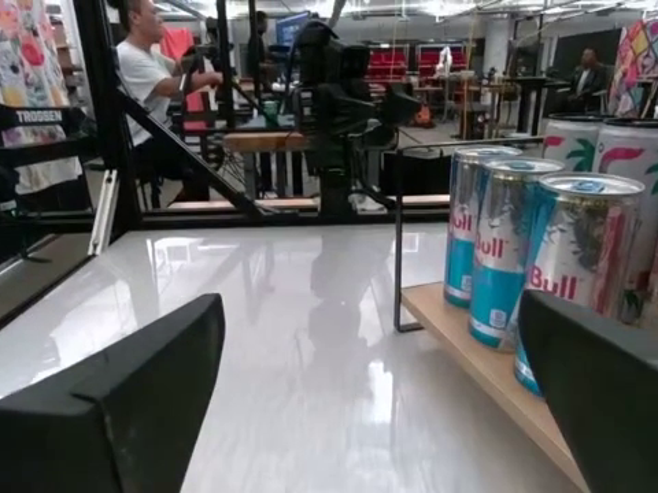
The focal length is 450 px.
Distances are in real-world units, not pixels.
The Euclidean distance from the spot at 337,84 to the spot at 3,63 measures 349 cm.
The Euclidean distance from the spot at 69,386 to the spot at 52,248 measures 73 cm.
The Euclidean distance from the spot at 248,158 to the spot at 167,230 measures 178 cm.
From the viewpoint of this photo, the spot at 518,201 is 28 cm away.
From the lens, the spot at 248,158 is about 245 cm away.
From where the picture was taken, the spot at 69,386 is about 6 cm away.
